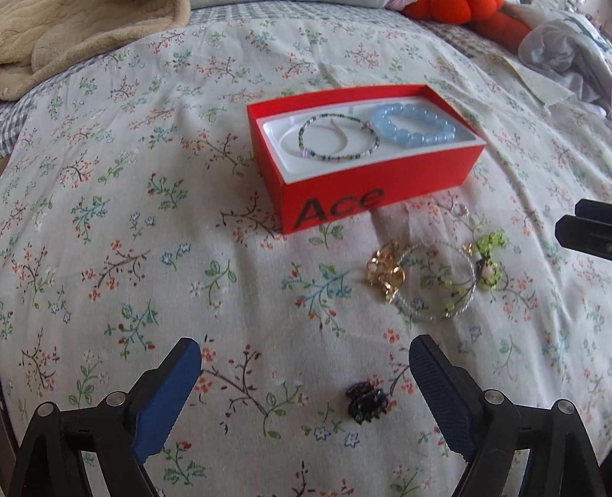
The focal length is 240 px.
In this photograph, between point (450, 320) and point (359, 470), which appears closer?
point (359, 470)

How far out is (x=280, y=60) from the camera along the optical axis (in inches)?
13.19

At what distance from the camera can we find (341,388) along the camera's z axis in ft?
0.51

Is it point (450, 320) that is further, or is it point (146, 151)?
point (146, 151)

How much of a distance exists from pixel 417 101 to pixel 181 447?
1.091ft

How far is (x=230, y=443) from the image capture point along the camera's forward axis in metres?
0.13

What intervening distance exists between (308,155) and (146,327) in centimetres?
16.1

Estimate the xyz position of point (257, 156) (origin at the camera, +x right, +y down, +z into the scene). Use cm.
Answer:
(-4.1, -8.4, 22.2)

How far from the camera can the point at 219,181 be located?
22.4 cm

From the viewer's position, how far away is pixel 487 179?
24.4 centimetres

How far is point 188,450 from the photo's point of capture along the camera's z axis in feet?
0.42

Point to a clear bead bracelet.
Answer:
(436, 283)

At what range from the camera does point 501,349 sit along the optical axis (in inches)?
6.25

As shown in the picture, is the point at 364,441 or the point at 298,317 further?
the point at 298,317

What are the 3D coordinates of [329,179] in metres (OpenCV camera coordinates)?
(0.014, -0.047, 0.168)

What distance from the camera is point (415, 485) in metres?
0.12

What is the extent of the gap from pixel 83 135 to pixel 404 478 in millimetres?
475

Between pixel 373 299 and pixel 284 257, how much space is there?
6.8 cm
